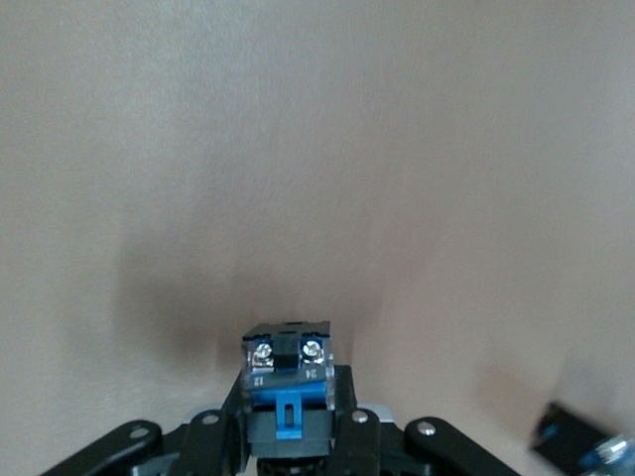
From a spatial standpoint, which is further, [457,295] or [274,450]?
[457,295]

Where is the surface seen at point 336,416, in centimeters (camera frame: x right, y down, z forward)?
(0.5, 5.5, 12.2)

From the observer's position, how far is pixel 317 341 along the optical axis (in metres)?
0.13

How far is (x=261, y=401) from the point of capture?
0.390 ft

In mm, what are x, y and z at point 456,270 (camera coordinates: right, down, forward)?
(63, 13, 179)

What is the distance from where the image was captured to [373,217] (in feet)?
0.55

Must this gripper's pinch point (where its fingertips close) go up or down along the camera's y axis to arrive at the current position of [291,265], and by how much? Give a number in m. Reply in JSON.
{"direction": "up", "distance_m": 0.053}

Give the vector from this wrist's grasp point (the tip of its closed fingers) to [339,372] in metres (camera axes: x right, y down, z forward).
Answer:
(0.018, -0.011, -0.013)

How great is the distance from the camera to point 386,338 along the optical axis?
0.566ft

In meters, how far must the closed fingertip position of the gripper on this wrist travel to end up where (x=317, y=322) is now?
0.03

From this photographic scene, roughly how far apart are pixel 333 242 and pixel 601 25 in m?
0.17

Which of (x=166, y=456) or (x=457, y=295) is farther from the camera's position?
(x=457, y=295)

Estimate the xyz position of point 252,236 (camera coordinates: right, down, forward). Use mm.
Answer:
(-28, -2, 156)

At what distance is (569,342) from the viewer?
7.75 inches

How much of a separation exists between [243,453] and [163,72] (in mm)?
139

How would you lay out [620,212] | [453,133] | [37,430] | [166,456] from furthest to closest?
[620,212]
[453,133]
[37,430]
[166,456]

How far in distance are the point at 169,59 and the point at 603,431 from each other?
0.796 feet

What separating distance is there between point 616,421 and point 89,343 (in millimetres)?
263

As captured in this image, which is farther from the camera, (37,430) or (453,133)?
(453,133)

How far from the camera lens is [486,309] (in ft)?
0.60

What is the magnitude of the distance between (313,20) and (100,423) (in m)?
0.18

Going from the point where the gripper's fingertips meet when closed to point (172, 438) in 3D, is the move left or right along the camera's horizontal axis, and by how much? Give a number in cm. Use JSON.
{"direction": "left", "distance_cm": 3.5}

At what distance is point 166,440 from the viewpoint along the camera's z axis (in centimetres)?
11.4

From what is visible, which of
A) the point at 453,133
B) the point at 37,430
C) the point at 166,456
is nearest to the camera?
the point at 166,456

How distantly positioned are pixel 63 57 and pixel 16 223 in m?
0.06

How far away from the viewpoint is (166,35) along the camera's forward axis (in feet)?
0.47

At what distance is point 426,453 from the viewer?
0.329ft
